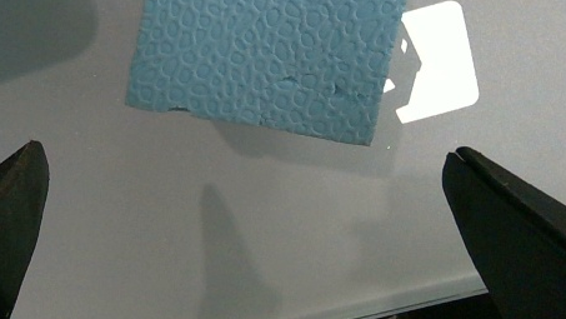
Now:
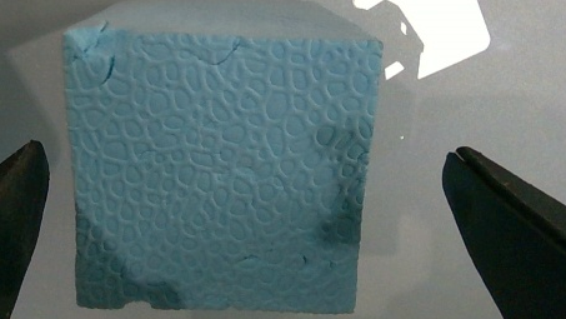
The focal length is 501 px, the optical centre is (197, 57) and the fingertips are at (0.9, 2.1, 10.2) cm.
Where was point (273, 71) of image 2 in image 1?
out of view
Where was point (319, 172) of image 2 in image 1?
[362, 5]
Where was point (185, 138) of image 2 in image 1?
out of view
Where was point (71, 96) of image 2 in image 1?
out of view
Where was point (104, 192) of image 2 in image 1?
out of view
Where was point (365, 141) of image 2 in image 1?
out of view
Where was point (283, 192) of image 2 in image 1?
[328, 20]
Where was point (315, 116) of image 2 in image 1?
out of view
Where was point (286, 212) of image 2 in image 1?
[327, 39]
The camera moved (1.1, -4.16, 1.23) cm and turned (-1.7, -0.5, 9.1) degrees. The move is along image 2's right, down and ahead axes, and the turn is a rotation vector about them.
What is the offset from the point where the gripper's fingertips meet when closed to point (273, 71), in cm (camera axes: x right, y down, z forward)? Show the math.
Same point in image 1: out of view, so can't triangulate
Estimated depth ≈ 9.1 cm
Right of the camera = (x - centre x) · depth / focal length = (273 - 197) · 9.1 / 501 = 1.4 cm
Down from the camera = (y - centre y) · depth / focal length = (71 - 57) · 9.1 / 501 = 0.3 cm
From the fingertips = (right, down, depth) - fingertips = (1.4, 0.3, 9.1) - (0.9, 2.1, 10.2) = (0.5, -1.8, -1.1) cm
Between the fingers? no
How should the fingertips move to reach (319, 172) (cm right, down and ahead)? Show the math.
Same point in image 1: (362, 5)
Lens distortion: small
Without the rotation = (362, 5) rotated by (1.7, 0.5, -9.1) degrees = (356, -36)
Disparity in y = -36 - 172 = -208 px
Pixels from centre = -36 - 57 = -93 px
Depth = (focal length · move down - pixels from centre · move ahead) / disparity = (501 · (-4.16) - (-93) · 1.23) / (-208) = (-2084.16 - (-114.39)) / (-208) = -1969.77 / (-208) = 9.5 cm
Right of the camera = (x - centre x) · depth / focal length = (319 - 197) · 9.5 / 501 = 2.3 cm
Down from the camera = (y - centre y) · depth / focal length = (172 - 57) · 9.5 / 501 = 2.2 cm
From the fingertips = (right, down, depth) - fingertips = (2.3, 2.2, 9.5) - (0.9, 2.1, 10.2) = (1.4, 0.1, -0.7) cm
Between the fingers? yes
